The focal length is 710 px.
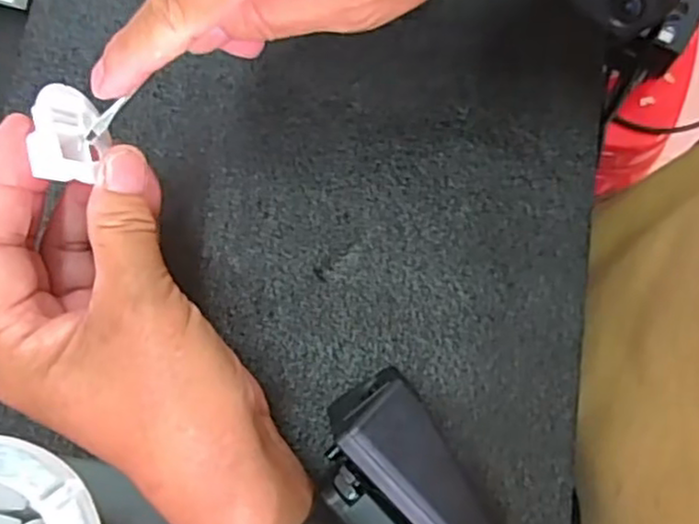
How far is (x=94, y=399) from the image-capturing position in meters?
0.203

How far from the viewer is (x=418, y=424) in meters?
0.229

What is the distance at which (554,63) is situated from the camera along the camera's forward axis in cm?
32.2

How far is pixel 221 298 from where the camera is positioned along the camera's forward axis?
28.0cm

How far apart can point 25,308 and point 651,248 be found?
248 millimetres

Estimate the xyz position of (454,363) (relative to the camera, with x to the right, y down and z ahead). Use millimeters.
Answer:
(40, 40, 283)

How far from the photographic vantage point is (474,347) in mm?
285

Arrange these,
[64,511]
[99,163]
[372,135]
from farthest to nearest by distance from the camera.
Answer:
[372,135], [99,163], [64,511]

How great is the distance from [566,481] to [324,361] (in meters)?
0.099

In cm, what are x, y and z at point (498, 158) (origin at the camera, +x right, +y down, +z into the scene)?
(6.1, -4.3, 30.9)

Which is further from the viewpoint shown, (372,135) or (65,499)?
(372,135)

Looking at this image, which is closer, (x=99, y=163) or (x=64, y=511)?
(x=64, y=511)

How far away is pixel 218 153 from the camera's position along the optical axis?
0.975 feet

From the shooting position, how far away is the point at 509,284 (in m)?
0.293

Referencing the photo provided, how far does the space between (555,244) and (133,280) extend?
172 millimetres

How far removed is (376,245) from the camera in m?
0.294

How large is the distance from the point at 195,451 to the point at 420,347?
112 millimetres

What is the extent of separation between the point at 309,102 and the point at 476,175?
0.077 m

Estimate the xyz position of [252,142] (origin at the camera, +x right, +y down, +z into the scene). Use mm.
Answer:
(-42, -51, 301)

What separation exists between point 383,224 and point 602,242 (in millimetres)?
135

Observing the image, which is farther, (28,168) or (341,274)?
(341,274)

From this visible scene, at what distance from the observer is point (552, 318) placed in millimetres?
289

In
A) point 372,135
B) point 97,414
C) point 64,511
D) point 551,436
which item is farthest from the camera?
point 372,135
